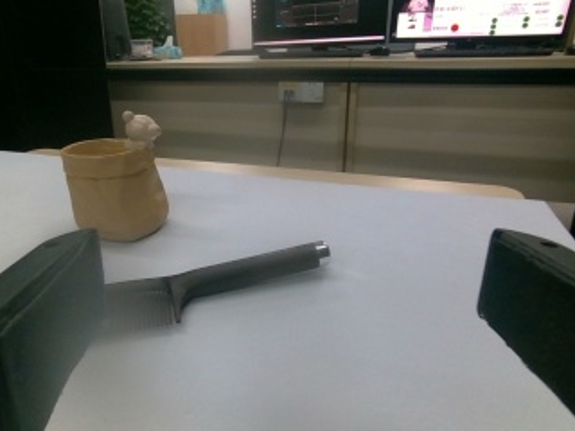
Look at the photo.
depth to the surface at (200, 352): 22 centimeters
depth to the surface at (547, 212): 38 centimeters
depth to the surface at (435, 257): 31 centimeters
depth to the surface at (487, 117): 134 centimeters
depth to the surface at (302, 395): 19 centimeters
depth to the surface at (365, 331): 23 centimeters
